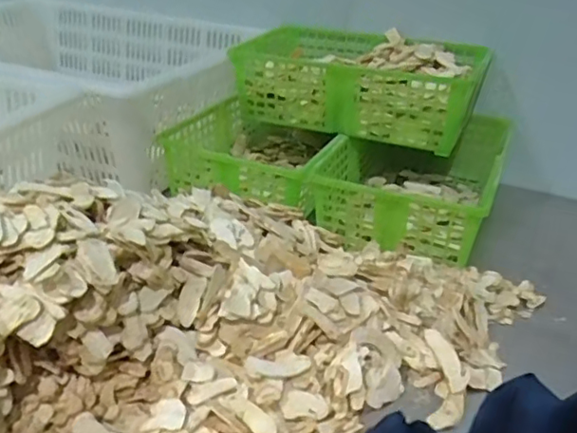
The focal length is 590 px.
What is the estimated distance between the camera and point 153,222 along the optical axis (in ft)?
1.730

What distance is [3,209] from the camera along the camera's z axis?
19.05 inches

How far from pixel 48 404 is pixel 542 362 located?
0.498 m

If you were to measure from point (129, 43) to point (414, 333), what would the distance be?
86.2 cm

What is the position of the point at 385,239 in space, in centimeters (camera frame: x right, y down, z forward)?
(12.3, 2.9, 75.0)

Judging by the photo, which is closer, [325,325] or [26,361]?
[26,361]

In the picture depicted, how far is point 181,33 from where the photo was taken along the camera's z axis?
1.114 m

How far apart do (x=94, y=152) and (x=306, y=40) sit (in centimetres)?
43.7

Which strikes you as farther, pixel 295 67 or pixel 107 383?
pixel 295 67

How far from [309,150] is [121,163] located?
14.86 inches

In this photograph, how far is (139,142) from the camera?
766 mm

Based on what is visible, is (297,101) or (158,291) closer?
(158,291)

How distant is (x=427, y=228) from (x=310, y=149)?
39.2cm

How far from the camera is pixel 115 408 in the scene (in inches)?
19.46

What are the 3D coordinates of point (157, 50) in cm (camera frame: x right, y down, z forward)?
(-25.3, -31.8, 114.1)

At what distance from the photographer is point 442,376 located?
55.4 cm

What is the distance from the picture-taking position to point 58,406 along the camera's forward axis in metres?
0.477

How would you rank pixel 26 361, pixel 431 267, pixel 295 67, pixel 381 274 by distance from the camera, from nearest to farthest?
pixel 26 361 → pixel 381 274 → pixel 431 267 → pixel 295 67

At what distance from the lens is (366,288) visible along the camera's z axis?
0.592 meters

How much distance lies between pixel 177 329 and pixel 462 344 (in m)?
0.276

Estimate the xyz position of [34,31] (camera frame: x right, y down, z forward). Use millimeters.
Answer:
(-509, -370, 1191)

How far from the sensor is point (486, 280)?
67.5 cm

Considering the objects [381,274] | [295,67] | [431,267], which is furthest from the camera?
[295,67]
